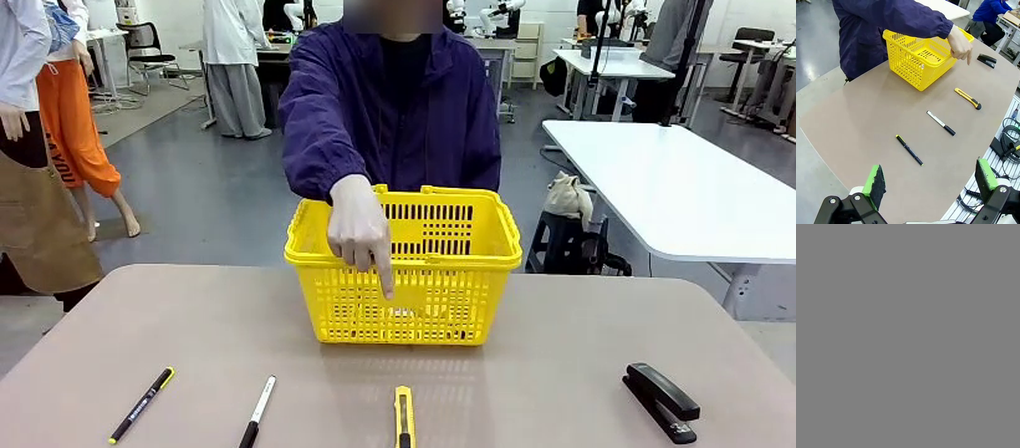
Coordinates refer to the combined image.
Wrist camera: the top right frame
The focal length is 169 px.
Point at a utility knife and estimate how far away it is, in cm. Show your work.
Position in the image: (967, 98)
Edges: (955, 87), (980, 108)
Size in the image = √((980 − 955)² + (108 − 87)²) = 33 px
Real size ≈ 14.7 cm
Distance = focal length × real size ÷ size in the image = 169 × 14.7 ÷ 33 = 75.3 cm
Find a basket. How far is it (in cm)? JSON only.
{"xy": [919, 60], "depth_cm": 54.6}
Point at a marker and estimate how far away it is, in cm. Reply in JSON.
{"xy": [940, 123], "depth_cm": 63.3}
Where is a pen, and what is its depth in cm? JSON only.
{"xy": [909, 149], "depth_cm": 54.9}
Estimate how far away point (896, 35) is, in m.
0.643
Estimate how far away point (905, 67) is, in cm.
63.8
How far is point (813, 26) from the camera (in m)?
2.309
